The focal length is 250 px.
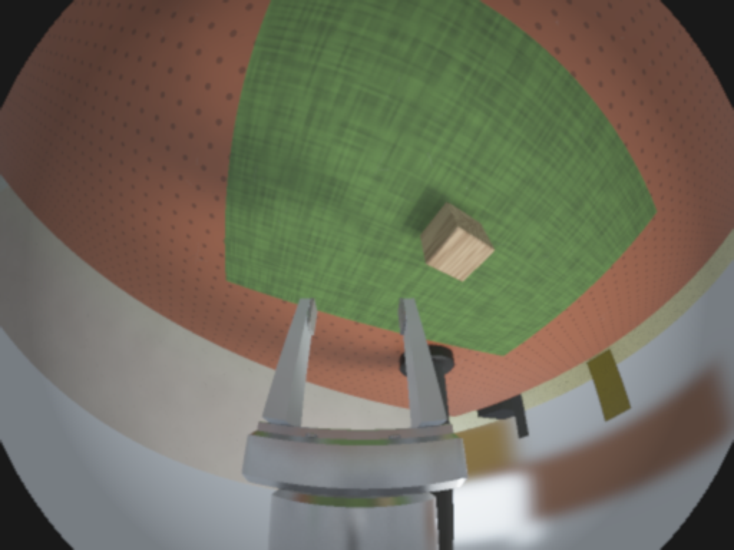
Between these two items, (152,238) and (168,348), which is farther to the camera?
(168,348)

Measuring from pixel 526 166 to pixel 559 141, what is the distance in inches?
1.59

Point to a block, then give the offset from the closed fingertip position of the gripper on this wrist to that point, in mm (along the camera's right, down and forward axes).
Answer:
[455,242], offset (71, -42, 19)

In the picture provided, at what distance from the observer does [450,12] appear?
90 millimetres

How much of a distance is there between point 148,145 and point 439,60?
0.263 meters

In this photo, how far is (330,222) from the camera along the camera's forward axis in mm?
215

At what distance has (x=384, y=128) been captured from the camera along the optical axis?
0.512 feet

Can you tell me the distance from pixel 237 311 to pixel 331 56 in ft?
1.075

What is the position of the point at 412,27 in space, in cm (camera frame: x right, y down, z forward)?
(2.9, -15.8, 10.2)

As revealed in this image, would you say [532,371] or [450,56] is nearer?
[450,56]

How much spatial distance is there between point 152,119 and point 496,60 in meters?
0.286

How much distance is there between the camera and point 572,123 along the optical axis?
0.127m

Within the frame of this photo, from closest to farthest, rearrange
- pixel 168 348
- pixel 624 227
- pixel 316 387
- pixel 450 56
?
pixel 450 56, pixel 624 227, pixel 168 348, pixel 316 387

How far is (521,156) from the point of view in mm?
158

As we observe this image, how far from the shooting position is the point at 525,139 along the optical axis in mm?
147

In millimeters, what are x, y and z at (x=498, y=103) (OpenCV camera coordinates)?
(94, -123, 132)

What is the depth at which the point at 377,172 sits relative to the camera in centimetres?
18.1

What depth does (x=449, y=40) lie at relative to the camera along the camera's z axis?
10.6 centimetres
